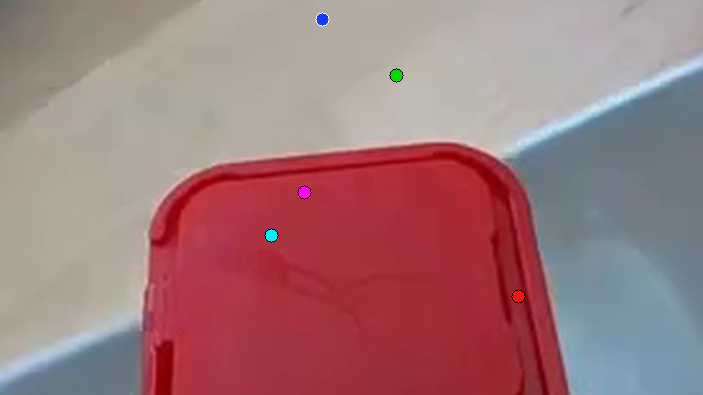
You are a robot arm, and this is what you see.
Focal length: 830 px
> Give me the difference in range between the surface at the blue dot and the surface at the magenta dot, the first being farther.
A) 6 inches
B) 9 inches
A
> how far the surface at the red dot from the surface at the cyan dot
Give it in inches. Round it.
1 inch
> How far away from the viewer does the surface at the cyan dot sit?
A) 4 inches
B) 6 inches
A
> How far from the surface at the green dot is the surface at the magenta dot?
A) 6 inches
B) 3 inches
A
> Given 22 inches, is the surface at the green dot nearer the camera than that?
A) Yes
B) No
A
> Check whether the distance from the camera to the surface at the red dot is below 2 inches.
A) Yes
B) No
B
